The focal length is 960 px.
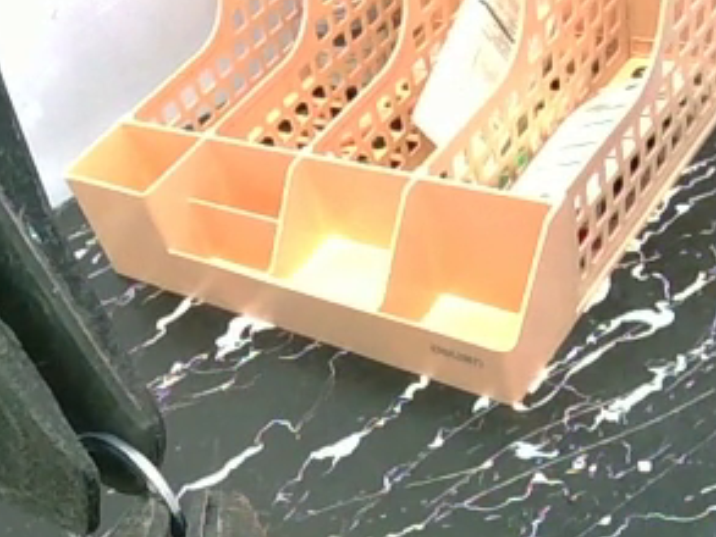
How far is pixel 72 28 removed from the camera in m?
0.765

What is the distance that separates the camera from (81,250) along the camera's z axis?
0.723 meters

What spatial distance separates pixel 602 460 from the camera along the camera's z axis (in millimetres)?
480

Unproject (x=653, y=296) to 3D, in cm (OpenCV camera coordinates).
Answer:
(16.1, 1.7, 55.6)

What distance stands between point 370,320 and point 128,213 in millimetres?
186

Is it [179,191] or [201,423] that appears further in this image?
[179,191]

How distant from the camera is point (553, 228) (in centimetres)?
49.6

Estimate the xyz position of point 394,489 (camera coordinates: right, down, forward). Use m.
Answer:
(0.019, 0.114, 0.493)

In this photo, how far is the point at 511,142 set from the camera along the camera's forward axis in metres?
0.614

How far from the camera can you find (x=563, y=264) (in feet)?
1.704

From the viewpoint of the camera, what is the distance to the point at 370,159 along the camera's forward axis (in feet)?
2.106

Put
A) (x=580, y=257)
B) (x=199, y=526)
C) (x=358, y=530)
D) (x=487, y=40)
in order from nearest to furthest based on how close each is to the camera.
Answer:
(x=199, y=526), (x=358, y=530), (x=580, y=257), (x=487, y=40)

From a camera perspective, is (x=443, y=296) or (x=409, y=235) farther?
(x=443, y=296)

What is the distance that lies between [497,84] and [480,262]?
0.360ft

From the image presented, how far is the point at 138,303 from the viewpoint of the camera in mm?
659

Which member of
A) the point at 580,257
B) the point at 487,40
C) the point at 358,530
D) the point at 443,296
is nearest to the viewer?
the point at 358,530

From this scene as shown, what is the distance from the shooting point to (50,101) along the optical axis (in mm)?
778

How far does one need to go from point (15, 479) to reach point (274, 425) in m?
0.416

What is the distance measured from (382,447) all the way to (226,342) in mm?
142

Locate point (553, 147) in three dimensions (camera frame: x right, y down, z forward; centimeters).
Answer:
(11.9, -7.2, 62.7)

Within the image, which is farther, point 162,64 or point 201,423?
point 162,64

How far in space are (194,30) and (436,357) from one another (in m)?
0.427

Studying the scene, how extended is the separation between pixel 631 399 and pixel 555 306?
0.203 ft
